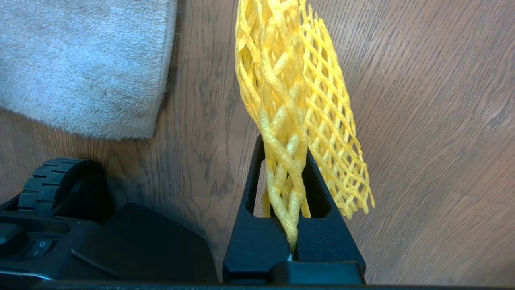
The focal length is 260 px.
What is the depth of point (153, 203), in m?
0.524
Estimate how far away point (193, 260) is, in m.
0.478
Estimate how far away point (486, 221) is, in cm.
49.7
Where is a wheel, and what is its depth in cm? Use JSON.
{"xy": [56, 176], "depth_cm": 39.1}
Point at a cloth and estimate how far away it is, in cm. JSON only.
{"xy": [86, 47], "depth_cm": 37.0}
